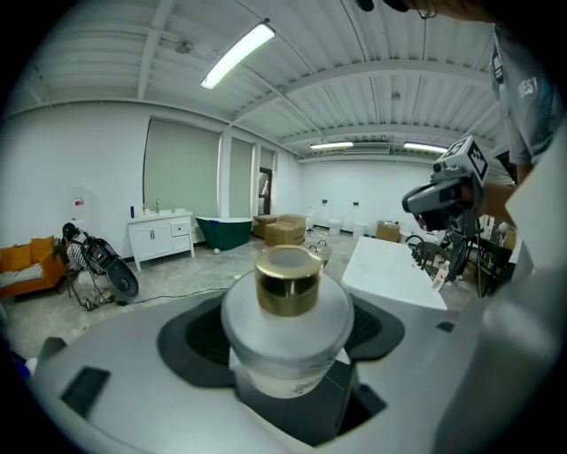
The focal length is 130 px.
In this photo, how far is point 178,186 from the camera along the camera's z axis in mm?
2086

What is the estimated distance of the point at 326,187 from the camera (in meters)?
4.573

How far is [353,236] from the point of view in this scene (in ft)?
12.562

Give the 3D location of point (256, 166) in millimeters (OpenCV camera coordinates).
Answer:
(-766, -1668, 3361)

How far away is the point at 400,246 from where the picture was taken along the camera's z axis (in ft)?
5.259

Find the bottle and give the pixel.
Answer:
[285, 331]

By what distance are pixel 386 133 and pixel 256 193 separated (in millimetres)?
3477

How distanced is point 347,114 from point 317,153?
2333mm

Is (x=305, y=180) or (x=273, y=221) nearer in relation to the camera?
(x=273, y=221)

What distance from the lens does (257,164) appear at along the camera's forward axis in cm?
336.0

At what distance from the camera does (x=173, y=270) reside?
156.1 centimetres

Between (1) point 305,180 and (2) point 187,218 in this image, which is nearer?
(2) point 187,218

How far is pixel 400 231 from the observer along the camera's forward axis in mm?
3074

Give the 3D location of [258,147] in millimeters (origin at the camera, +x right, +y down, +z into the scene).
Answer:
(-722, -2182, 3257)

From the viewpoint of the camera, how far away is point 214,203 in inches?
110.05

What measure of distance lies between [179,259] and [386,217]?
5.336 m

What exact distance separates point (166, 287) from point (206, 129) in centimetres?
298.4

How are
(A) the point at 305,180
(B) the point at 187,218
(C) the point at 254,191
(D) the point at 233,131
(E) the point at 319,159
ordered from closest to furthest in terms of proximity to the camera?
(B) the point at 187,218 < (D) the point at 233,131 < (C) the point at 254,191 < (E) the point at 319,159 < (A) the point at 305,180
